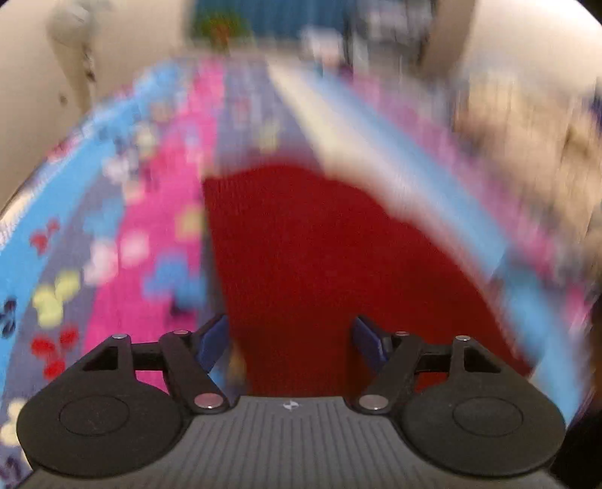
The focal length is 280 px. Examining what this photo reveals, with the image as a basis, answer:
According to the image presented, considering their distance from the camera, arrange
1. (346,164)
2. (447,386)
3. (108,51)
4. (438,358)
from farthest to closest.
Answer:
(108,51) → (346,164) → (438,358) → (447,386)

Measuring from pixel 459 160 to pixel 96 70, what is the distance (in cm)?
214.5

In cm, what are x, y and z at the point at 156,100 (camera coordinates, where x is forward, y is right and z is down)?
(70.6, -42.5, -47.1)

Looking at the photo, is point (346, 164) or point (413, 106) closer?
point (346, 164)

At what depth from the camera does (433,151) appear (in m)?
0.776

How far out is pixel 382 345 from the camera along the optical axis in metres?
0.103

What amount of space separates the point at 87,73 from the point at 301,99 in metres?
1.523

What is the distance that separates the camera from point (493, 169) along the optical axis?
71.1 centimetres

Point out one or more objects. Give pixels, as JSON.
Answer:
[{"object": "red garment", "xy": [320, 271]}]

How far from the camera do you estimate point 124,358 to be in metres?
0.073

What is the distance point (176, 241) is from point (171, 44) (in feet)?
6.076

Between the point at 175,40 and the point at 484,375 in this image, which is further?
the point at 175,40

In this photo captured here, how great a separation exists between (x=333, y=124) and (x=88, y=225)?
2.153 ft

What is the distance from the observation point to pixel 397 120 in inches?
37.78

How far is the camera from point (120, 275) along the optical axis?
0.262 metres

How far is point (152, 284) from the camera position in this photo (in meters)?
0.265

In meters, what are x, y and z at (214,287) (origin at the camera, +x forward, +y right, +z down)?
(0.278, -0.080, 0.037)

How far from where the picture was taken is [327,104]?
34.58 inches
